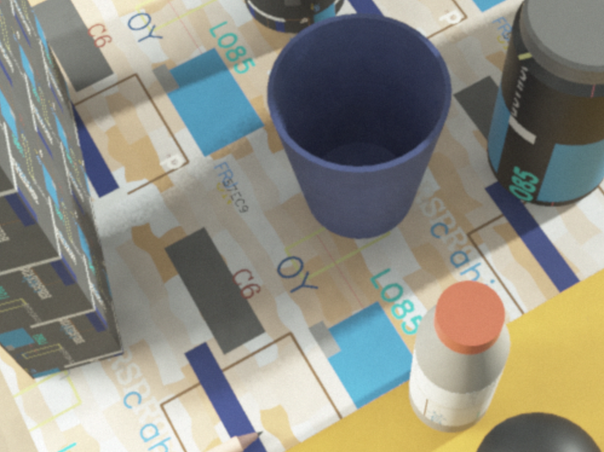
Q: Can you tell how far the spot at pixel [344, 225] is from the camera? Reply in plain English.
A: Measured from the camera, the spot at pixel [344, 225] is 0.615 meters away.
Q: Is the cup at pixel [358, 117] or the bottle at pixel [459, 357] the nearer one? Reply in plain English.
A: In the depth comparison of the cup at pixel [358, 117] and the bottle at pixel [459, 357], the closer one is the bottle.
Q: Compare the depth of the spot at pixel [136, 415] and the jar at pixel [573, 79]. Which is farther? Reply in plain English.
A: Of the spot at pixel [136, 415] and the jar at pixel [573, 79], the one with the larger depth is the spot at pixel [136, 415].
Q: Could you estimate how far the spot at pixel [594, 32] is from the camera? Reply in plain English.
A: Relative to the camera, the spot at pixel [594, 32] sits at a depth of 0.512 meters.
